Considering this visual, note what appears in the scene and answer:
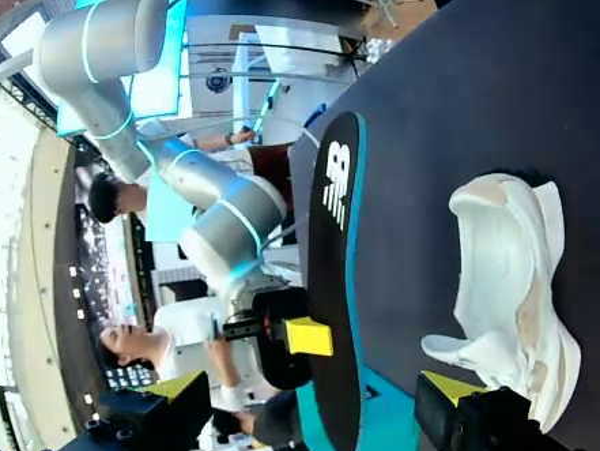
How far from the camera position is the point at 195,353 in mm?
955

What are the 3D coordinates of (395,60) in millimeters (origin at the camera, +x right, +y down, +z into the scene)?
(161, -299, 433)

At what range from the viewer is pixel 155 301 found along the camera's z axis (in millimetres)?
6735

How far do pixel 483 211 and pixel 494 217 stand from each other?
12mm

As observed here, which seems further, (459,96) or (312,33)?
(312,33)

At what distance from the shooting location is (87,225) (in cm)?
552.6

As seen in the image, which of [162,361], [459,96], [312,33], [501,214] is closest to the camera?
[501,214]

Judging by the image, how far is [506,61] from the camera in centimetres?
23.4

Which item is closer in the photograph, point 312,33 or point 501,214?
point 501,214

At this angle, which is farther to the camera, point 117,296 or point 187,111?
point 117,296

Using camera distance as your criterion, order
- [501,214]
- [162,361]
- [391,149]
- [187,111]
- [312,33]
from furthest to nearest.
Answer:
[187,111], [312,33], [162,361], [391,149], [501,214]

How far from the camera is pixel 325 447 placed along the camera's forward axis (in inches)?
25.35

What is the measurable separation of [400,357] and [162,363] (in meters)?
0.939

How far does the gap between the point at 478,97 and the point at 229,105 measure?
4584 mm

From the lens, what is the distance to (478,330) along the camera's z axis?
0.676 feet

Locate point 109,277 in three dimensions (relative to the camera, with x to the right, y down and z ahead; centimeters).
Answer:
(-466.6, 107.7, 583.6)

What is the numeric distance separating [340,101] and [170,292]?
742.2 centimetres

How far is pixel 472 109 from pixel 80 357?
23.441 ft

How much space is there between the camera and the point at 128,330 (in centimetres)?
94.6

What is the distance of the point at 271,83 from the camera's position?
401.1cm

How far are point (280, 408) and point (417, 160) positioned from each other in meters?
1.614

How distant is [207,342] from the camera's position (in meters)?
0.966

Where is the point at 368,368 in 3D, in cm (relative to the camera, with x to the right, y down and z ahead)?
(15.7, 32.7, 59.3)
